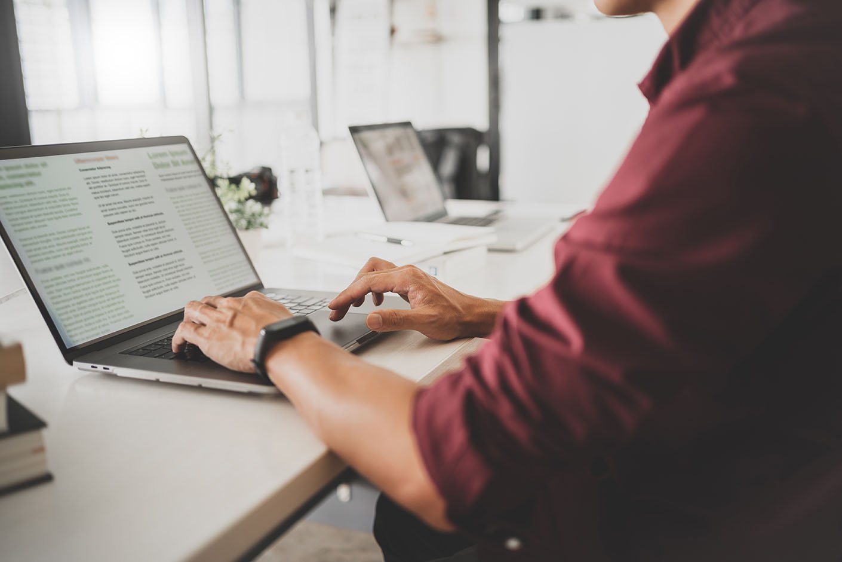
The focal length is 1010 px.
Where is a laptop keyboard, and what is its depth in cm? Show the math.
Location: (197, 353)
Endpoints: (123, 353), (328, 299)
Size in the image = sqrt((328 - 123)^2 + (353 - 299)^2) = 212 px
Physical size ≈ 21.4 cm
Distance from the camera = focal length * physical size / size in the image = 1010 * 21.4 / 212 = 102.0 cm
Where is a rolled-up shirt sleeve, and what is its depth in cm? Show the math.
Location: (635, 307)
Endpoints: (449, 516), (810, 118)
Size in the image = sqrt((810 - 449)^2 + (516 - 118)^2) = 537 px
Physical size ≈ 40.3 cm
Distance from the camera = focal length * physical size / size in the image = 1010 * 40.3 / 537 = 75.8 cm
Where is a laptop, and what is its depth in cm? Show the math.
Location: (424, 189)
Endpoints: (349, 129), (527, 245)
Size in the image = sqrt((527 - 349)^2 + (245 - 129)^2) = 212 px
Physical size ≈ 35.9 cm
Distance from the camera = focal length * physical size / size in the image = 1010 * 35.9 / 212 = 171.0 cm
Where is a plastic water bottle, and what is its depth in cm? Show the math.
Location: (301, 182)
Endpoints: (299, 115), (302, 241)
Size in the image = sqrt((302 - 299)^2 + (241 - 115)^2) = 126 px
Physical size ≈ 21.4 cm
Distance from the camera = focal length * physical size / size in the image = 1010 * 21.4 / 126 = 171.5 cm
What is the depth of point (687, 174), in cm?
74.9
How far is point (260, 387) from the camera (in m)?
0.918
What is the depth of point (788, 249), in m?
0.751
